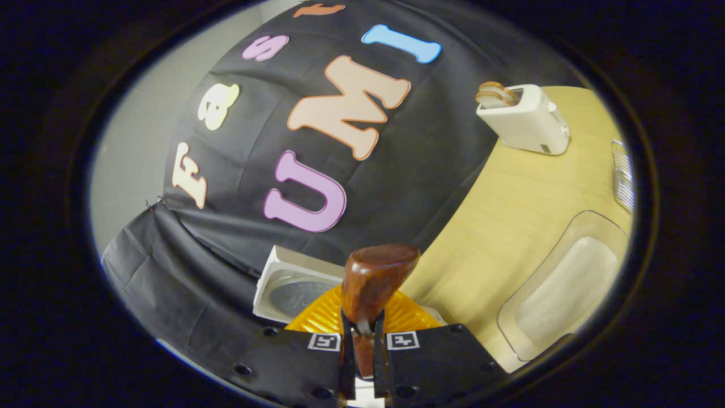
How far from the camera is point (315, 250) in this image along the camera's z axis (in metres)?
0.69

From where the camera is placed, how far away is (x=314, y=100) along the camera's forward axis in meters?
0.46

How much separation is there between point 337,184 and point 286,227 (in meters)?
0.28

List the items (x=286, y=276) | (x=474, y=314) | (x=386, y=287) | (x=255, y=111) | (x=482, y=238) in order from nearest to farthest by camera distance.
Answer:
(x=386, y=287) < (x=286, y=276) < (x=474, y=314) < (x=482, y=238) < (x=255, y=111)

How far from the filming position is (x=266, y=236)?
621mm

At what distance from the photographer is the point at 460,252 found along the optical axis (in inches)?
17.32

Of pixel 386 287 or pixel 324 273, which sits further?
pixel 324 273

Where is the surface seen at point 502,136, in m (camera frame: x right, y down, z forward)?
(0.380, -0.223, 0.340)

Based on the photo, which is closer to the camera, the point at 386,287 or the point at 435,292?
the point at 386,287

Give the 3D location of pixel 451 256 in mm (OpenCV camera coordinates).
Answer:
(260, 160, 464)

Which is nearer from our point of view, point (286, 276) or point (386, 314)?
point (386, 314)

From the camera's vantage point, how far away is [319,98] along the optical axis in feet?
1.52

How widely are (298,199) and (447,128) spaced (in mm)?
584

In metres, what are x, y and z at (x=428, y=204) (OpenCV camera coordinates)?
(0.238, -0.018, 0.615)

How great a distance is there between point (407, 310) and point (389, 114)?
0.57 meters

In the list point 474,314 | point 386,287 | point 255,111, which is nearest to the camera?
point 386,287

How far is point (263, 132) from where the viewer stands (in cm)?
50.1

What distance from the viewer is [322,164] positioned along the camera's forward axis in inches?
21.91

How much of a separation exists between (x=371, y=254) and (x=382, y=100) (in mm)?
570

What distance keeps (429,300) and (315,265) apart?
1.236ft

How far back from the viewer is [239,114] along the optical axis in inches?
18.17

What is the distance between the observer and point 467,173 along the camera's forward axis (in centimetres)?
56.7

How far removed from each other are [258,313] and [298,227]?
42.6 centimetres
